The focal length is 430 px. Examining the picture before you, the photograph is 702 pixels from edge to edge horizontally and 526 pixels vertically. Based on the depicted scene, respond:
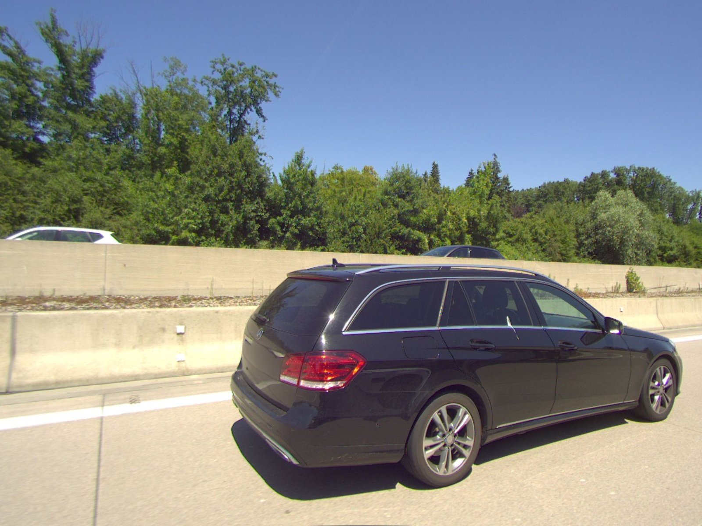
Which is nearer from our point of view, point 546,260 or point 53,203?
point 546,260

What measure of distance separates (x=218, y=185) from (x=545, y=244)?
33694 mm

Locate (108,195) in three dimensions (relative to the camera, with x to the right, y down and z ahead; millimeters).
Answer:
(-16091, -4305, 29268)

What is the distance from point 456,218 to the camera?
42612mm

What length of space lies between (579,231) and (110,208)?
161 feet

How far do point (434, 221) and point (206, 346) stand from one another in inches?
1414

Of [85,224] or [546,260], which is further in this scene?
[85,224]

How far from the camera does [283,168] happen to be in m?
31.0

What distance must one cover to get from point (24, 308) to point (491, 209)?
38614 millimetres

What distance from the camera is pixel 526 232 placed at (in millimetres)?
46012

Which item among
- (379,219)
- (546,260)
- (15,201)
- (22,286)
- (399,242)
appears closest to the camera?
(22,286)

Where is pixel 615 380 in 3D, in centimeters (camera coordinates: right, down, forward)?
(361, 155, 576)

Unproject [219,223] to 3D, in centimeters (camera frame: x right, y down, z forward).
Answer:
(-907, -262, 3019)

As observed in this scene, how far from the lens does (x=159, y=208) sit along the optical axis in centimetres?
2665

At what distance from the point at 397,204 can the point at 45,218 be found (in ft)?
79.0

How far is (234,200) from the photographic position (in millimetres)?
30233

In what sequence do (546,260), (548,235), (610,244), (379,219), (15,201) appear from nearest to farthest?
(546,260) → (15,201) → (379,219) → (548,235) → (610,244)

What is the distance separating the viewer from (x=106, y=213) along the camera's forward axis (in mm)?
28139

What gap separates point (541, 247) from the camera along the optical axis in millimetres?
47869

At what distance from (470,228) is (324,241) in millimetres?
16754

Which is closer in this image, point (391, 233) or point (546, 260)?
point (546, 260)

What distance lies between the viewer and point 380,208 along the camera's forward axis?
36.2 m

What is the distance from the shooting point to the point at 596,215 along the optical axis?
5090cm
